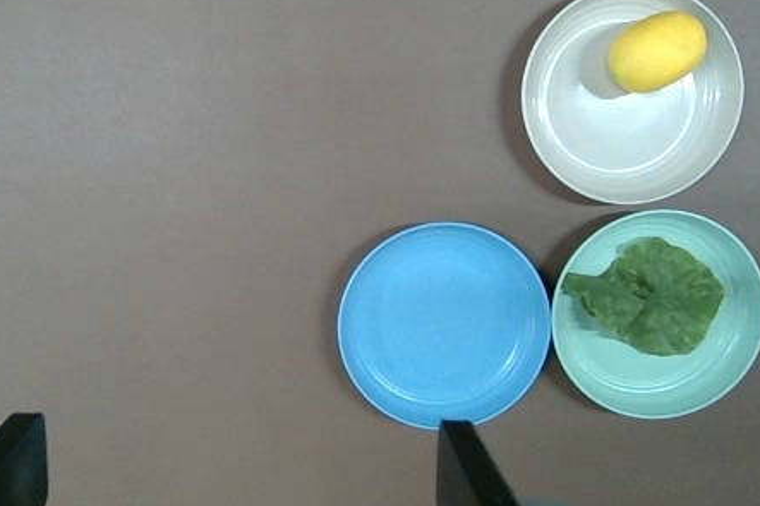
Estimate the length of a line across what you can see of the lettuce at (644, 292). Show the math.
Physical size ~ 10.2 cm
Opposite edges: (614, 336), (677, 248)
Apparent size = sqrt((677 - 614)**2 + (336 - 248)**2) = 108 px
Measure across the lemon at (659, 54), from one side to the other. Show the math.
Physical size ~ 5.9 cm
Opposite edges: (642, 19), (672, 81)
Apparent size = sqrt((672 - 642)**2 + (81 - 19)**2) = 69 px
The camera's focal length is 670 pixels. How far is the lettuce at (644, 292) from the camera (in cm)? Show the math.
Distance = focal length * physical size / apparent size = 670 * 10.2 / 108 = 63.3 cm
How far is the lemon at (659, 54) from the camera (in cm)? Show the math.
Distance = focal length * physical size / apparent size = 670 * 5.9 / 69 = 57.3 cm
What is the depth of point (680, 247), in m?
0.62
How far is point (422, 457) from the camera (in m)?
0.66
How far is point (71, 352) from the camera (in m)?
0.66
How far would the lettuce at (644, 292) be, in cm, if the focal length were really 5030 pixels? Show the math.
Distance = focal length * physical size / apparent size = 5030 * 10.2 / 108 = 475.1 cm
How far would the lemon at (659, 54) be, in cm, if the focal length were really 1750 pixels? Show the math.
Distance = focal length * physical size / apparent size = 1750 * 5.9 / 69 = 149.6 cm
